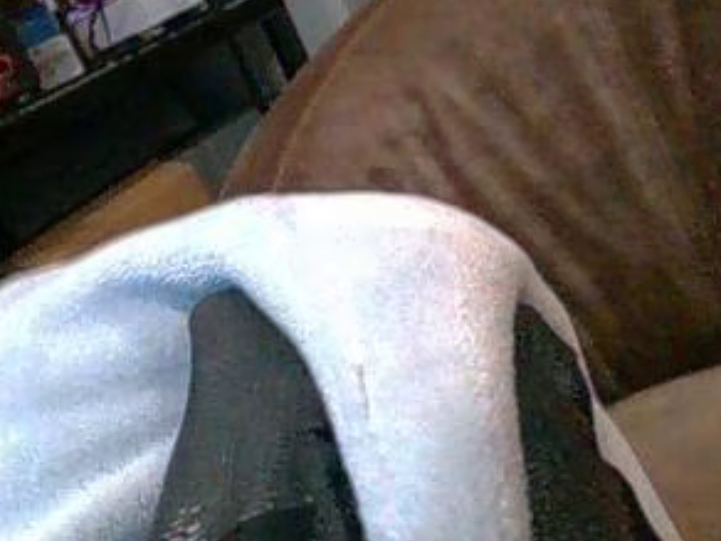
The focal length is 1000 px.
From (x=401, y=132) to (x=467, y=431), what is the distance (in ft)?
1.943

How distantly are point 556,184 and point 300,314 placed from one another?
0.587m

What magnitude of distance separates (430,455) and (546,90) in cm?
60.8

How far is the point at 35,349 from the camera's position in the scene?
0.108 metres

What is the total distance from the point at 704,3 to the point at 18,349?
578mm

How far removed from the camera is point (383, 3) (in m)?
0.692

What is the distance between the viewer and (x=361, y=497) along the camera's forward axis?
0.061 meters

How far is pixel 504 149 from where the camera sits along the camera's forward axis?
64.6 cm

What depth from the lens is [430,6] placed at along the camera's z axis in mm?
673

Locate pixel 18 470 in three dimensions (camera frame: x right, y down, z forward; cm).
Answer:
(-3.6, 2.1, 10.5)

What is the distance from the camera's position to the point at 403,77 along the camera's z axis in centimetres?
65.7

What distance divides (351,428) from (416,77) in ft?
1.998

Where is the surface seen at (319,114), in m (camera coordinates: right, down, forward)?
(-0.027, -0.102, 0.657)

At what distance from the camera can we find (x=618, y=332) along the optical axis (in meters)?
0.660

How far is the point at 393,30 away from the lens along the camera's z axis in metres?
0.673

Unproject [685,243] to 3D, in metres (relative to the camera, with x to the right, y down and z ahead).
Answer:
(0.201, -0.017, 0.638)

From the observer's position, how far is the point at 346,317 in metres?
0.071

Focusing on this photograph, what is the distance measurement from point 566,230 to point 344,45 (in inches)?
7.68
